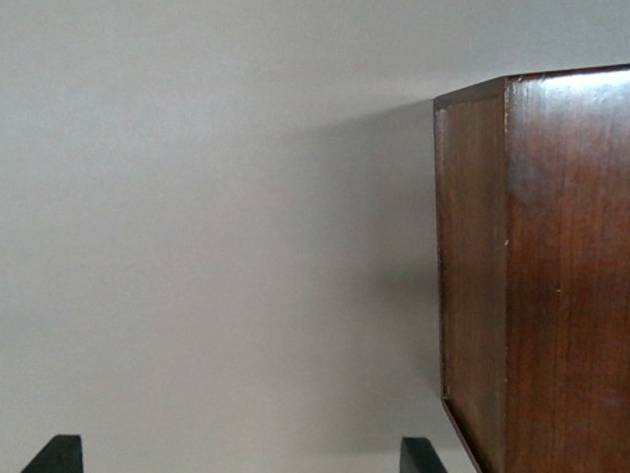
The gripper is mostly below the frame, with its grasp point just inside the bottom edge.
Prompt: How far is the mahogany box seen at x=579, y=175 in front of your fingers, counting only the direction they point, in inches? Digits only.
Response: 8.4

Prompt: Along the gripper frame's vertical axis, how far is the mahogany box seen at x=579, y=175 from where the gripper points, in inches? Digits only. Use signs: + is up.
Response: 4.1

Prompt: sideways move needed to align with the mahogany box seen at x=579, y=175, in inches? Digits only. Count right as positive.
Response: 8.6

